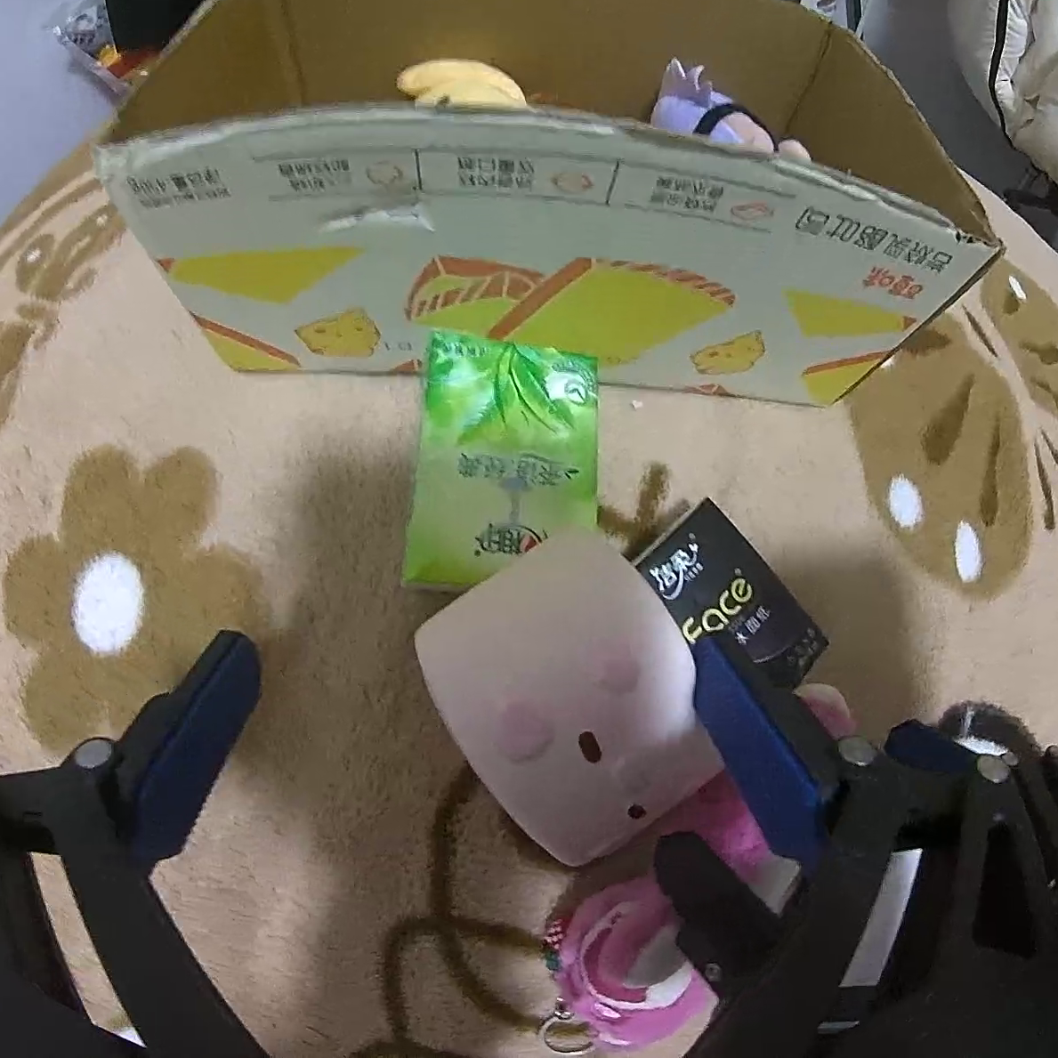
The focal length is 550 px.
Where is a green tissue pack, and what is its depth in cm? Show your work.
Pixel: (505, 458)
Edge pixels: (416, 458), (597, 478)
Size in pixels = √((597 - 416)² + (478 - 458)²) = 182 px
True size ≈ 5.2 cm
Depth = focal length × true size / size in pixels = 550 × 5.2 / 182 = 15.7 cm
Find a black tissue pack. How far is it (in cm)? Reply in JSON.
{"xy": [746, 614], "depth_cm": 14.5}
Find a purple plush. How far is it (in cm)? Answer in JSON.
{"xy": [701, 116], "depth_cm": 16.5}
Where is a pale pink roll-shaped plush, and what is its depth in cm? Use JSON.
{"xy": [563, 703], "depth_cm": 10.4}
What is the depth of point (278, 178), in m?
0.102
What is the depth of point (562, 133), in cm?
9.0
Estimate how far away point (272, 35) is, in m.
0.161
